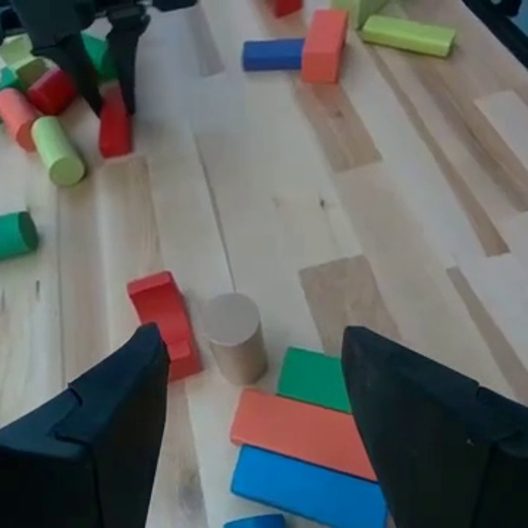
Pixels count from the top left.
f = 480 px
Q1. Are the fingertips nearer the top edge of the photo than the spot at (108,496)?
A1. Yes.

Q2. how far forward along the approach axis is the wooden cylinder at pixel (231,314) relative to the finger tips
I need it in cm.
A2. 12.5 cm.

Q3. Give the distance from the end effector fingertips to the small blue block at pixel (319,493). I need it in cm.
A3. 16.1 cm.

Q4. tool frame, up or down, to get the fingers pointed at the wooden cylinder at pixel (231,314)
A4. Down.

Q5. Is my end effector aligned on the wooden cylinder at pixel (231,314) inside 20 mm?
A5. No.

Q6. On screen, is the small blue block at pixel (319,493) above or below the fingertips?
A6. Below.

